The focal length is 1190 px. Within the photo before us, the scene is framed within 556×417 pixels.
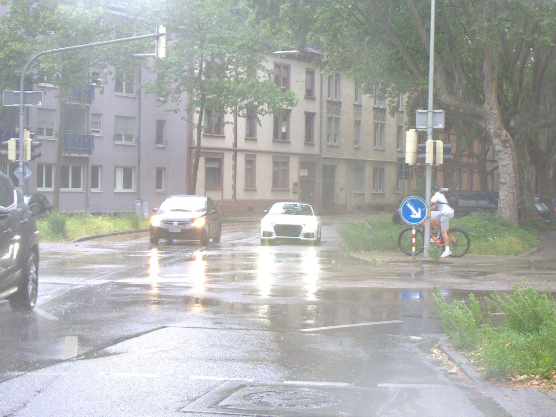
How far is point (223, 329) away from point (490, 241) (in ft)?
70.6

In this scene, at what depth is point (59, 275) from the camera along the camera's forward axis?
14874 mm

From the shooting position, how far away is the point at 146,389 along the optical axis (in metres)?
8.69

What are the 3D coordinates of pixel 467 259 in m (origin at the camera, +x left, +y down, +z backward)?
(-4.37, 1.18, -27.46)

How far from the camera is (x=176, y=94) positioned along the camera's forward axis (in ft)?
215

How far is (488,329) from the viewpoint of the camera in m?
11.1

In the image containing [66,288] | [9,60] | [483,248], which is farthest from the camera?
[9,60]

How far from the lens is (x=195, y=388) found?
29.1 ft

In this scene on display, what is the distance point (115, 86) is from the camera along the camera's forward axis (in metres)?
66.2

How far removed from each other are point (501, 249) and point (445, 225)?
234 centimetres

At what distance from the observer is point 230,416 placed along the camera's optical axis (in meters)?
7.96

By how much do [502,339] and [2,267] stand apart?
4.85m

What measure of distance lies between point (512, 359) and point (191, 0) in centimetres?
5613

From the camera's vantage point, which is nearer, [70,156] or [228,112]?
[70,156]

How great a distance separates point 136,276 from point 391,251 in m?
13.8

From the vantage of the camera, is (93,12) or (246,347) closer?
(246,347)

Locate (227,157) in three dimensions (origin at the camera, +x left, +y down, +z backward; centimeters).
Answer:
(320, -320, -7587)

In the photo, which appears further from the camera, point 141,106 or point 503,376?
point 141,106

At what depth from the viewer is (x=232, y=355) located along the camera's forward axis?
1057 centimetres

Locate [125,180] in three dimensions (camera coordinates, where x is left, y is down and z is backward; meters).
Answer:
(8.62, -1.57, -67.33)

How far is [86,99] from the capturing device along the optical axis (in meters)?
53.2

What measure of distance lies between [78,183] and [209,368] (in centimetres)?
5523

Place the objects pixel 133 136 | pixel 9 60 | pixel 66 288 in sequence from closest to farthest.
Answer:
pixel 66 288
pixel 9 60
pixel 133 136
